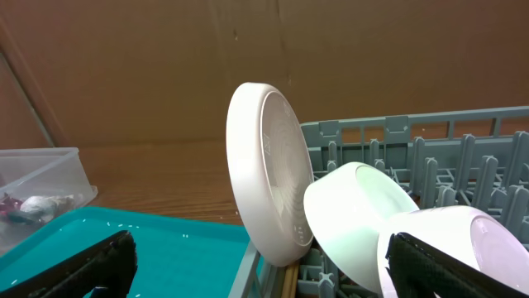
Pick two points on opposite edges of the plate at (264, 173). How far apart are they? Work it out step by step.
Physical size ≈ 16.2 cm
Opposite edges: (251, 83), (290, 263)
Size in the image = √((290 - 251)² + (263 - 83)²) = 184 px
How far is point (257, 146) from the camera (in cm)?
20.0
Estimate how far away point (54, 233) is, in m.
0.45
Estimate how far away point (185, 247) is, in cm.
36.3
